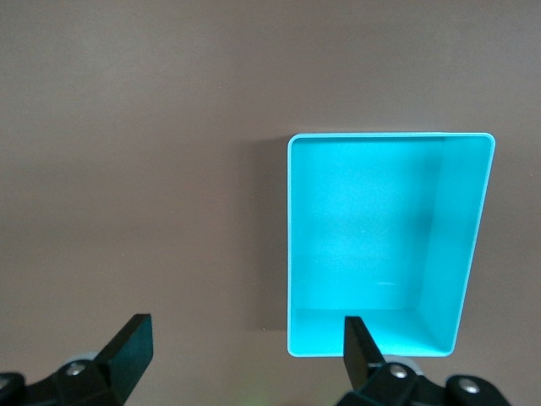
**What's the depth to pixel [462, 228] (inches)?**
approx. 17.2 inches

**How far is it from the empty cyan plastic bin at [379, 244] over to pixel [462, 228] (inches)?**
approx. 5.0 inches

**Distance of pixel [2, 248] from the lens (inches)?**
approx. 21.4 inches

**At what distance from the camera does the empty cyan plastic bin at [379, 244] appear (inches)?**
approx. 20.8 inches

**What's the z-distance of pixel [401, 338] from the camera (inches)?**
approx. 19.7 inches

**What is the depth value of pixel [408, 203] (inches)?**
approx. 20.0 inches

**Work out how far pixel [45, 17] is from the camera's viewpoint. Report lengths in inches.**
approx. 17.4 inches

